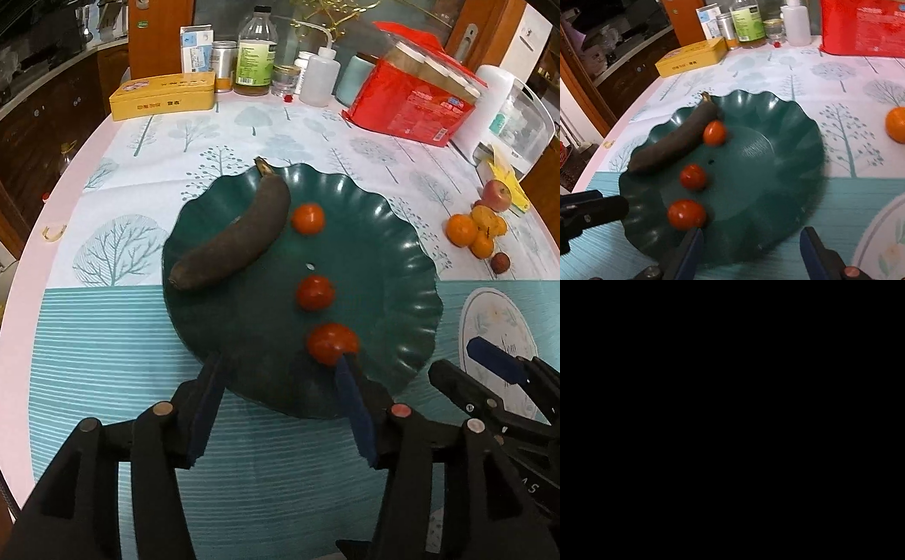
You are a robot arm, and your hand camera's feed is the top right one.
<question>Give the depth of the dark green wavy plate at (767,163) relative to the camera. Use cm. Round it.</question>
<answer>21 centimeters</answer>
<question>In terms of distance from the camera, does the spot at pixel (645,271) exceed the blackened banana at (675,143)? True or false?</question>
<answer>False</answer>
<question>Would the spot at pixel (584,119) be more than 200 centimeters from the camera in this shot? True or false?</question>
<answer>False</answer>
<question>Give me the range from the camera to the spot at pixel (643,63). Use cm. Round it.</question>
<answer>143 centimeters</answer>
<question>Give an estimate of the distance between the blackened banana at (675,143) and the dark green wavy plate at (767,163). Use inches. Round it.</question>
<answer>4 inches</answer>
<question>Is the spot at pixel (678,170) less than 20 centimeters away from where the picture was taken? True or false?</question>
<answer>False</answer>
